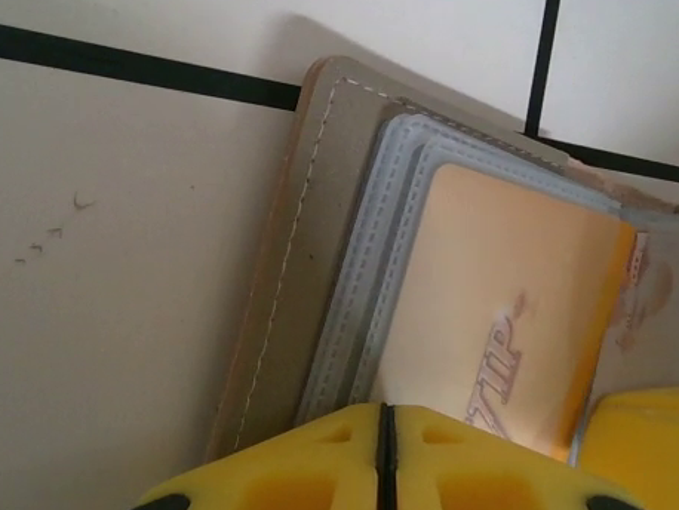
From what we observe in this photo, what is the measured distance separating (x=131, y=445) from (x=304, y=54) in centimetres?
6.4

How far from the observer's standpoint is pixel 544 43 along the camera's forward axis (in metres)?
0.11

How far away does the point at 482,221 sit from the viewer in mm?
97

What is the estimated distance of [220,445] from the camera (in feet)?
0.29

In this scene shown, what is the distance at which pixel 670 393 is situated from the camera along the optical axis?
12.2cm

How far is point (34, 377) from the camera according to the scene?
8.1cm

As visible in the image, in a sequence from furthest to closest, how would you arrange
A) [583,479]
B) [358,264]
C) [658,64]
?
[658,64] → [358,264] → [583,479]

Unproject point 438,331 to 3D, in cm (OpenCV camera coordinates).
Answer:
(1.7, 1.3, 9.8)

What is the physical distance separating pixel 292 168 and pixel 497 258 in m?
0.04

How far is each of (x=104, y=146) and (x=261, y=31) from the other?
28 mm

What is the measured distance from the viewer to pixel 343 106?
0.09 m

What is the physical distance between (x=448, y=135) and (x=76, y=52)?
0.05 metres

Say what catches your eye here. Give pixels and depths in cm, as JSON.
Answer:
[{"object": "card holder", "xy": [279, 304], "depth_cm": 8.6}, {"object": "yellow card", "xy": [501, 289], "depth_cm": 10.3}]

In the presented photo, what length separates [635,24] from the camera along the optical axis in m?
0.12

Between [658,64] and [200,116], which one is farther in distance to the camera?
[658,64]

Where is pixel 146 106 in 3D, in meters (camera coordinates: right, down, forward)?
(-0.026, -0.020, 0.080)

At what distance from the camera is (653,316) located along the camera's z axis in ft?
0.41

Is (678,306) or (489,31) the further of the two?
(678,306)
